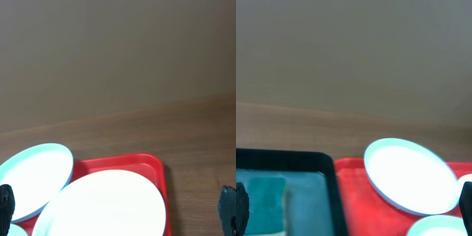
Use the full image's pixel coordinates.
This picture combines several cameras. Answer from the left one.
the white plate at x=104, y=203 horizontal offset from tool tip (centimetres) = left by 1.9
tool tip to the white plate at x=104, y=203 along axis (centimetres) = 17.3
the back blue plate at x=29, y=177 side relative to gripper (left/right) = left
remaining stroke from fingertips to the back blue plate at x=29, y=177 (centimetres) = 27.4
